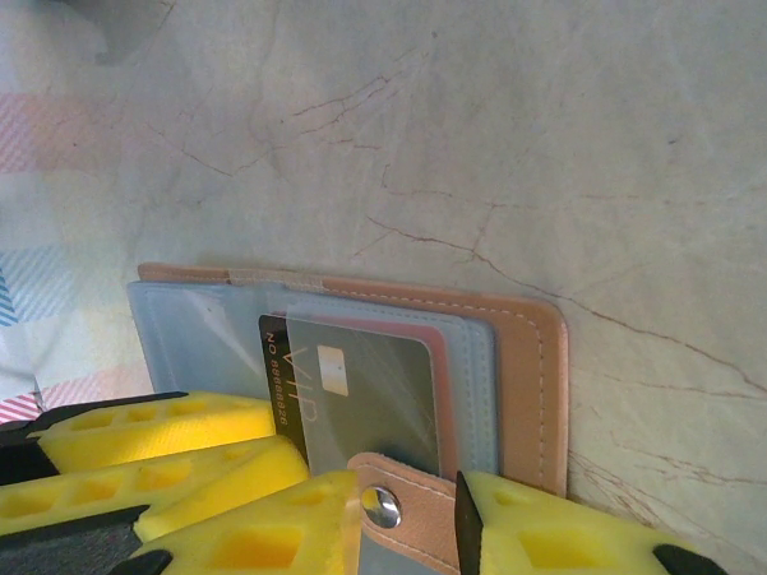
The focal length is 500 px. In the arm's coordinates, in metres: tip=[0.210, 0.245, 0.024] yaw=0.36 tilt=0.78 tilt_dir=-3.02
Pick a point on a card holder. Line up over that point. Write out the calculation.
Card holder: pixel (530, 383)
Spot straight below the gripper: (428, 484)
Error right in the picture ≈ 0.017 m
Error up in the picture ≈ 0.025 m
Picture right, in the arm's axes = (cos(yaw), sin(yaw)) = (cos(0.36), sin(0.36)) = (0.936, 0.352)
Picture up, in the arm's axes = (-sin(yaw), cos(yaw)) = (-0.352, 0.936)
Move = error right · picture right + error up · picture up = 0.017 · (0.936, 0.352) + 0.025 · (-0.352, 0.936) = (0.007, 0.029) m
Target = tip + move = (0.210, 0.245) + (0.007, 0.029) = (0.217, 0.274) m
Length of the move = √(0.007² + 0.029²) = 0.030 m
Lined up to begin with (within 0.02 m)? 0.030 ≥ 0.02, so no
